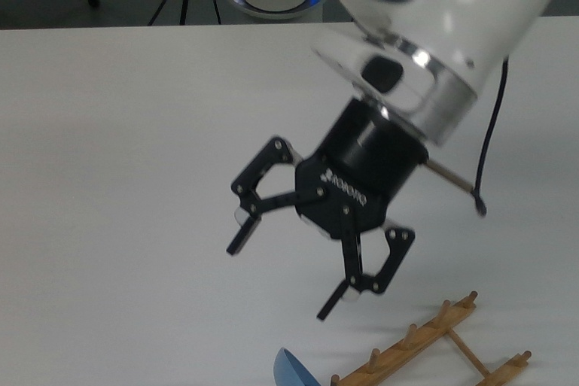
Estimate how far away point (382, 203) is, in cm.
52.8
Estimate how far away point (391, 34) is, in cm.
50.4
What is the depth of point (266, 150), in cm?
53.1
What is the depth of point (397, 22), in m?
0.505
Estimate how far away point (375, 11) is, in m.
0.542
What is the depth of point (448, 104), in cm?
49.6
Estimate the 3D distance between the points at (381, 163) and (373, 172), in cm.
0.9
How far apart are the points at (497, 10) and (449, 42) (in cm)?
4.0
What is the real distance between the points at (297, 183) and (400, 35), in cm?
13.6
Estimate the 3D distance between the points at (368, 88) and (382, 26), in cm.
8.3
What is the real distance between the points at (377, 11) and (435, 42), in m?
0.083
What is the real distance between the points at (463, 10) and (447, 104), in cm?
6.6
